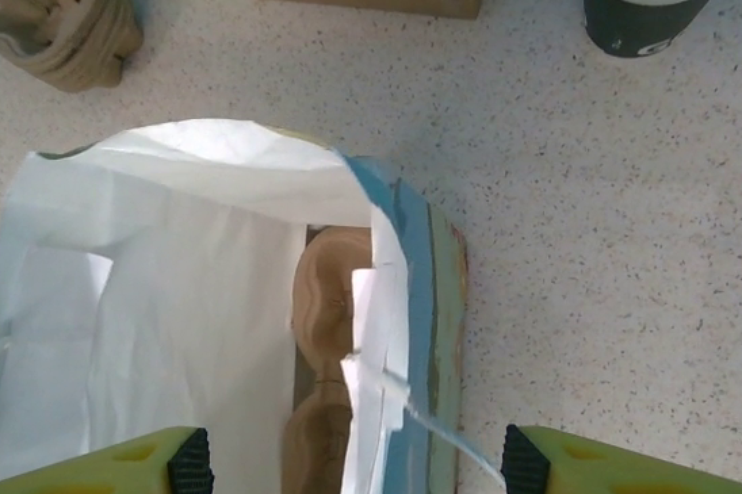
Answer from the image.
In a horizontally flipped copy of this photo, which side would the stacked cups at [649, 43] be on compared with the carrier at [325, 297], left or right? left
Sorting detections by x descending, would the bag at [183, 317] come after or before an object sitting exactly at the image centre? after
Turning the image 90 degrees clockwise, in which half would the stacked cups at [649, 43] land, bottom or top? bottom
